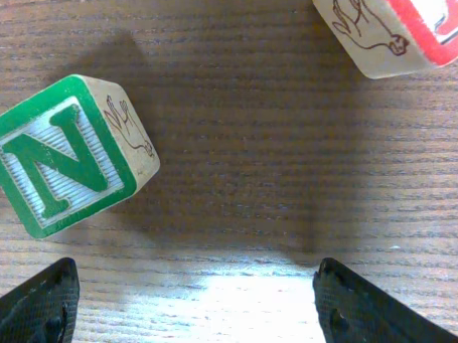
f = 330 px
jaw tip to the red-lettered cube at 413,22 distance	3.2 inches
